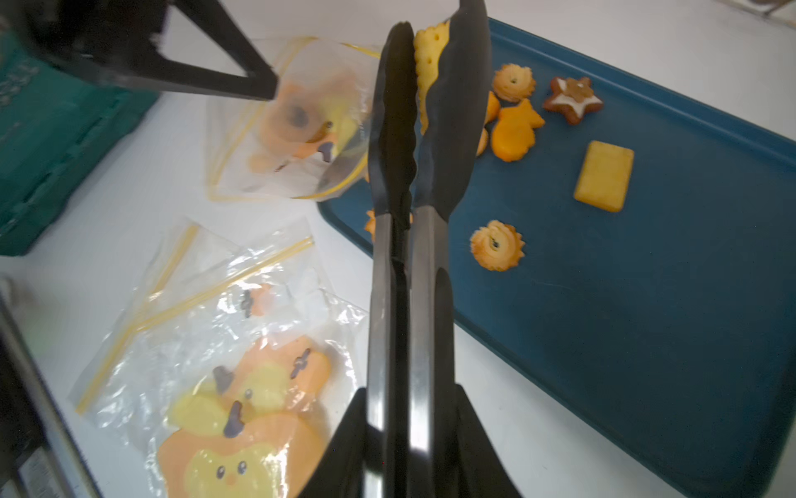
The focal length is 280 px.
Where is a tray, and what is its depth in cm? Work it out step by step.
Pixel: (642, 310)
Endpoints: (567, 406), (690, 99)
Span in the image = sqrt((690 - 567)^2 + (406 - 99)^2) = 331 px
Real span: about 27.4 cm
Depth = focal length * real span / span in the image = 280 * 27.4 / 331 = 23.2 cm
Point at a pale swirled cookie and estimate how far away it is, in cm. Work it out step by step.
Pixel: (496, 241)
Endpoints: (476, 260), (519, 234)
Span in the image = sqrt((519 - 476)^2 + (260 - 234)^2) = 50 px
Real span: about 4.2 cm
Depth = focal length * real span / span in the image = 280 * 4.2 / 50 = 23.5 cm
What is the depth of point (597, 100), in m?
0.255
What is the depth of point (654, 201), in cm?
23.6
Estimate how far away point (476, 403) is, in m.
0.214
